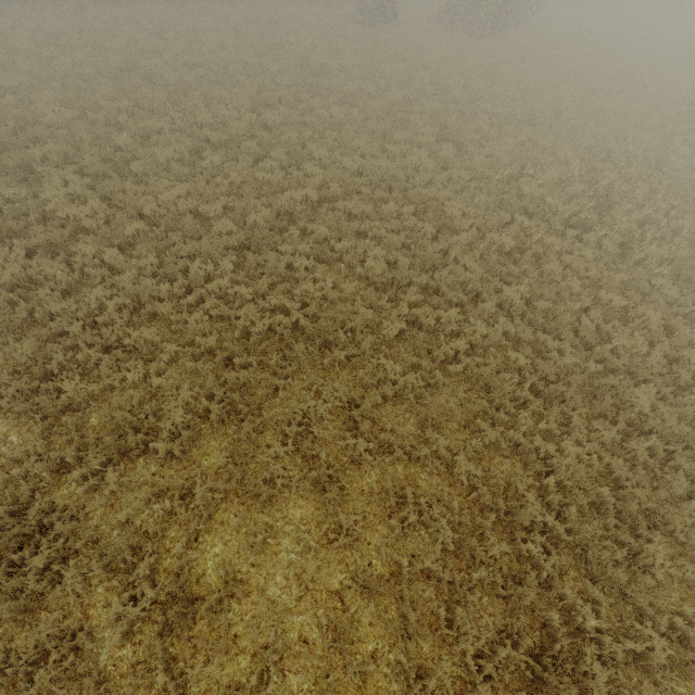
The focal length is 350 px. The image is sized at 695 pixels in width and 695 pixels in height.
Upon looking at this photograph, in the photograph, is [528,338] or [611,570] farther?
[528,338]

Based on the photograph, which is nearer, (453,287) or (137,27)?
(453,287)

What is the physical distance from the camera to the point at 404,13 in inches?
1085

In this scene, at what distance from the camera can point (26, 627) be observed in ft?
15.3

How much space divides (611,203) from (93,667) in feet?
56.6

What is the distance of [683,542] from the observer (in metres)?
6.04

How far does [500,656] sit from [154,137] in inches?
633

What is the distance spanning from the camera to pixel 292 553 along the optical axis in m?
5.39

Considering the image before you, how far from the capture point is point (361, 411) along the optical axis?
6625 millimetres

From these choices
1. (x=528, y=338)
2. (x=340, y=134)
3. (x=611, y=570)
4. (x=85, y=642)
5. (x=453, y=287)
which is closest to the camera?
(x=85, y=642)

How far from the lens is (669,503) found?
19.4 feet

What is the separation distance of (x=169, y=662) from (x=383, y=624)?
2.86 meters

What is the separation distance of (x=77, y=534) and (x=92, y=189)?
9.95m

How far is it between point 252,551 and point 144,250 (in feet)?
25.0

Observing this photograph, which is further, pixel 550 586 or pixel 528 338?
pixel 528 338

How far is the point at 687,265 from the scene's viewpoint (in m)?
10.1

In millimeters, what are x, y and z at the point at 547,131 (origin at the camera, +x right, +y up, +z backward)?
(9288, 9993, -16109)

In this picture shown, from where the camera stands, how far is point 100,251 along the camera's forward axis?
8773 millimetres

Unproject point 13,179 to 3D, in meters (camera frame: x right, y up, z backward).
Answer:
(-9.56, 4.81, -9.95)

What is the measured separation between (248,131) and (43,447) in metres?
12.5

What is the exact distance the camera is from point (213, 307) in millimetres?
8023

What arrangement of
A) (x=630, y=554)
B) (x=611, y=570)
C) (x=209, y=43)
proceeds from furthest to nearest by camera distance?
(x=209, y=43) > (x=630, y=554) > (x=611, y=570)

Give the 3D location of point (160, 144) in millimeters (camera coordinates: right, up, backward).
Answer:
(-6486, 7012, -12031)
